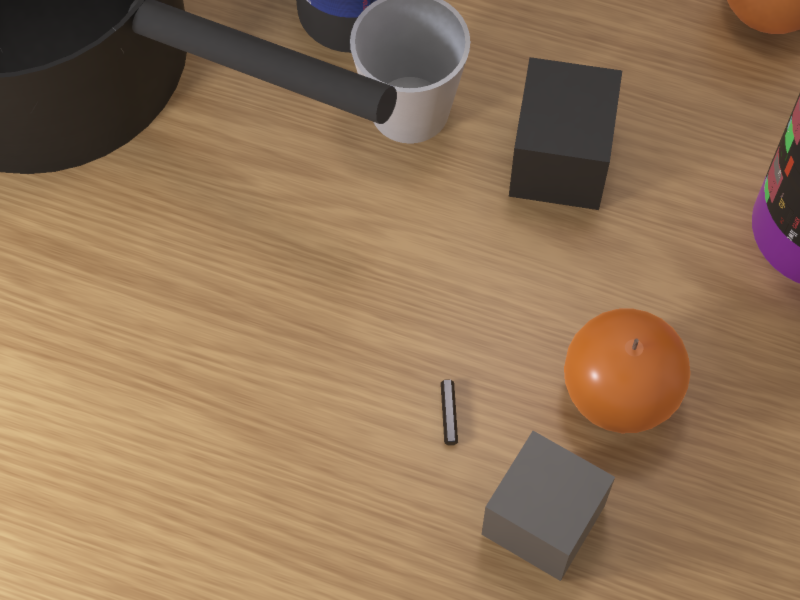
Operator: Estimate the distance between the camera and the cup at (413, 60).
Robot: about 1.028 m
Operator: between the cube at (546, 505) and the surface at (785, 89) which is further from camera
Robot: the surface at (785, 89)
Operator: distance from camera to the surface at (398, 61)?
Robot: about 1.027 m
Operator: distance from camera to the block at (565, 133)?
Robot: about 0.958 m
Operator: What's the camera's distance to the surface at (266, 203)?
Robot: about 1.007 m
